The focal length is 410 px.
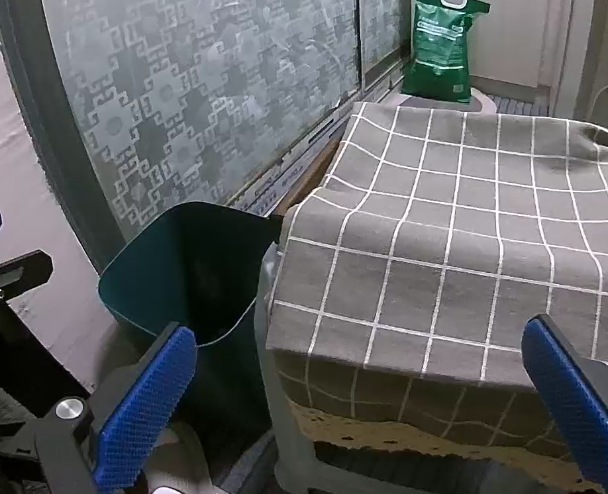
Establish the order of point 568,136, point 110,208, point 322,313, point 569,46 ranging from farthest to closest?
point 569,46, point 110,208, point 568,136, point 322,313

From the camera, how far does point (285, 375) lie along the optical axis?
0.870 ft

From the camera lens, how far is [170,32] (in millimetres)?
552

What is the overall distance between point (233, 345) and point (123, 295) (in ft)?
0.701

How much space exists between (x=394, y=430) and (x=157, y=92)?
22.33 inches

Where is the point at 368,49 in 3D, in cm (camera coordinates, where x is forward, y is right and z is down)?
(126.2, 21.0, -67.4)

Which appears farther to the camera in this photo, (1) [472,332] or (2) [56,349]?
(2) [56,349]

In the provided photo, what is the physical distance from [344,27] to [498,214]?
942 millimetres

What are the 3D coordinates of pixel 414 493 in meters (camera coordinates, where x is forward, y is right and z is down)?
(0.371, 0.109, 0.271)

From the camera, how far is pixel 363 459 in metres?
0.558

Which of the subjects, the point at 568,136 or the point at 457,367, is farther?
the point at 568,136

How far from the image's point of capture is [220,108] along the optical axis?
717 millimetres

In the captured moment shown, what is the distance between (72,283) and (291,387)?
1.268 ft

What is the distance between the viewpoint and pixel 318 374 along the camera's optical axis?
245mm

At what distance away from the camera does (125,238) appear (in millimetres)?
617

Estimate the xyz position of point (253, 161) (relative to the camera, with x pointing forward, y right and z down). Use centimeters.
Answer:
(86.3, -11.0, -18.3)

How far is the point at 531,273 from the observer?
0.680 ft

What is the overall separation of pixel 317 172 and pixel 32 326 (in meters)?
0.432

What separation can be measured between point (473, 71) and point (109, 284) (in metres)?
1.458

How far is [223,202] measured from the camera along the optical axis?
81.8cm

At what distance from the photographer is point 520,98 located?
134.3cm

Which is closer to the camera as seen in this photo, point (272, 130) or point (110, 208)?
point (110, 208)

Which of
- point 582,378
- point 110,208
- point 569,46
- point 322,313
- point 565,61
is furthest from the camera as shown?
point 565,61
